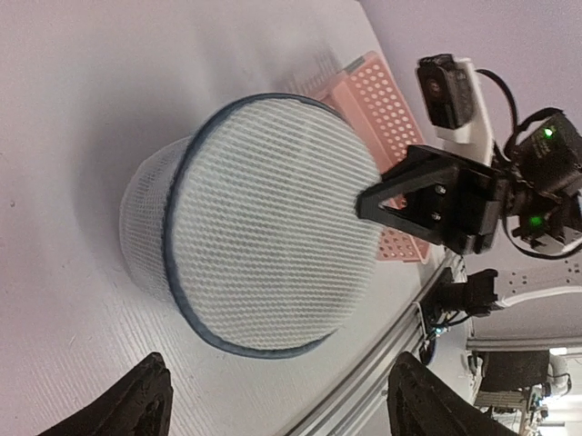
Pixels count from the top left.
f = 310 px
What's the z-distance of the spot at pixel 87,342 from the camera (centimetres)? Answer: Maybe 19.9cm.
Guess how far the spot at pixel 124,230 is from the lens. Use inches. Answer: Depth: 8.7in.
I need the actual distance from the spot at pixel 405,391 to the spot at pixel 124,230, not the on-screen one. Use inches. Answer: About 8.6in apart.
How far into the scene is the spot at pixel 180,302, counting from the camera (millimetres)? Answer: Looks like 141mm.
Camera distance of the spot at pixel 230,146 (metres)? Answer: The camera is 0.157m from the spot at pixel 230,146.
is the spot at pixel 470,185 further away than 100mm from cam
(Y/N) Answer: Y
